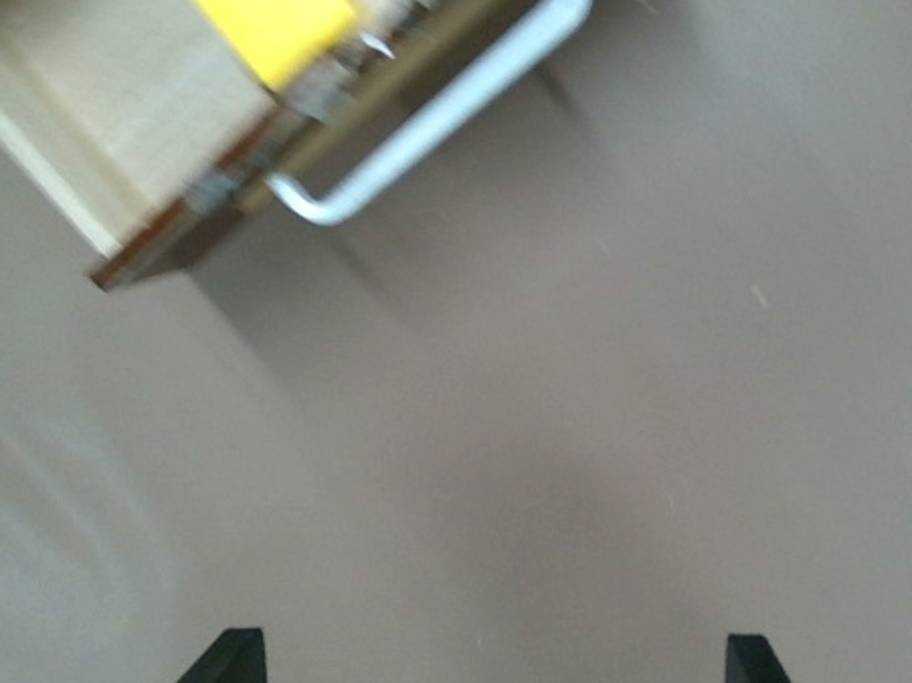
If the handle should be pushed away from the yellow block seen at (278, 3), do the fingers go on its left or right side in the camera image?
Left
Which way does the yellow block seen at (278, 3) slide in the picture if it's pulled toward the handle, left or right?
Right
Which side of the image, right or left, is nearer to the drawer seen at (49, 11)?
Left
